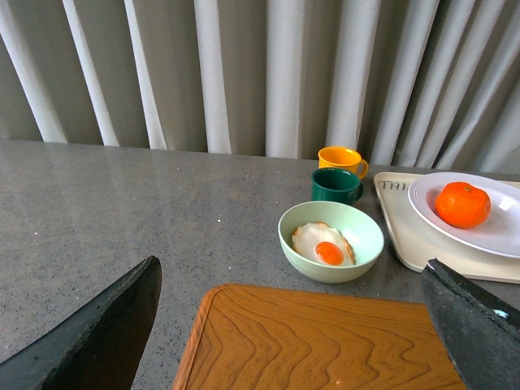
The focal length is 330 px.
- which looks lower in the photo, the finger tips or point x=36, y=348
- In the photo, point x=36, y=348 appears lower than the finger tips.
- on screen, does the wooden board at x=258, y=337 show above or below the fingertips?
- In the photo, the wooden board at x=258, y=337 is below the fingertips.
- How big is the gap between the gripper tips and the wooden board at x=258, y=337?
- It's 25.3 cm.
